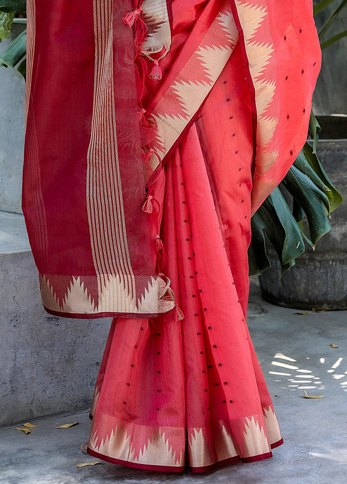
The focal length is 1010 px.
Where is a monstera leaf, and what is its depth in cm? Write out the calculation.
Location: (291, 220)
Endpoints: (259, 274), (318, 124)
Span in pixels = √((318 − 259)² + (274 − 124)²) = 161 px
Real span ≈ 38.0 cm
Distance = focal length × real span / span in pixels = 1010 × 38.0 / 161 = 238.4 cm
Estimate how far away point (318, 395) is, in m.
2.16
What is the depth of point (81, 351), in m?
2.07
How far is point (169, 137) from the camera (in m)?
1.75
